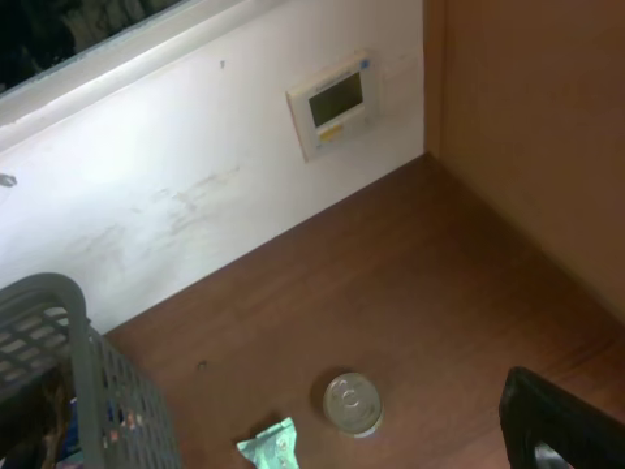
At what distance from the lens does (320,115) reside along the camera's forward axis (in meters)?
0.60

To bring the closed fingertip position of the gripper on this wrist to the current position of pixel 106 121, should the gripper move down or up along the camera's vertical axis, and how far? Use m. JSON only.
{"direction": "up", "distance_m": 0.160}

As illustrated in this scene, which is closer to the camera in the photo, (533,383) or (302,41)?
(533,383)

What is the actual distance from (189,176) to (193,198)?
0.04m

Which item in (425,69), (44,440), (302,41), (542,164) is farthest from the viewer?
(425,69)

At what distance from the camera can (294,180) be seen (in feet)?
2.20

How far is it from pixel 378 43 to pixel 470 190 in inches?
11.88

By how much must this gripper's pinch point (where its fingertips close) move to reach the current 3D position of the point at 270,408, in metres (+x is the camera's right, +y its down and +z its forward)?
(-0.053, 0.207, 0.488)

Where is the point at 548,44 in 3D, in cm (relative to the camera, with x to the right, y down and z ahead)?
(24.3, -19.5, 44.6)

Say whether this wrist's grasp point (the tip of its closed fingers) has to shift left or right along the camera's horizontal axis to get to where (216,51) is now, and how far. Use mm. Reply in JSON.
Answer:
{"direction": "left", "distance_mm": 100}

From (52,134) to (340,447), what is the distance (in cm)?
50.4

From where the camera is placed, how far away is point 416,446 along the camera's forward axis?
528 millimetres

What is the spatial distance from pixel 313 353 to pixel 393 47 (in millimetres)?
443

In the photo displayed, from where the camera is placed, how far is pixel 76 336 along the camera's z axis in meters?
0.38

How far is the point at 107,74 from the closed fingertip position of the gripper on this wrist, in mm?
426

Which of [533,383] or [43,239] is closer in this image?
[533,383]

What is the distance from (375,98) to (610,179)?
1.014ft

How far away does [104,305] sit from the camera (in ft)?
2.16

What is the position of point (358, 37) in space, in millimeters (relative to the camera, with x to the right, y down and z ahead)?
(58, -251, 539)

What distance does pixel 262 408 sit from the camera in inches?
23.02

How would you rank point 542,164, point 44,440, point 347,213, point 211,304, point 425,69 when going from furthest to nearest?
point 347,213
point 211,304
point 425,69
point 542,164
point 44,440

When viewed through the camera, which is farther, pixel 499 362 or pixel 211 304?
pixel 211 304

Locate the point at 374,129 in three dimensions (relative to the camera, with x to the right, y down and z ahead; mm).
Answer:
(97, -166, 675)

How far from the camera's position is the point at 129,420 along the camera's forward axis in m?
0.41

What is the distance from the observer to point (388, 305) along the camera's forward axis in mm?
639

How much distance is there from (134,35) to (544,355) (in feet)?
2.03

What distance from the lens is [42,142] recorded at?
0.44 m
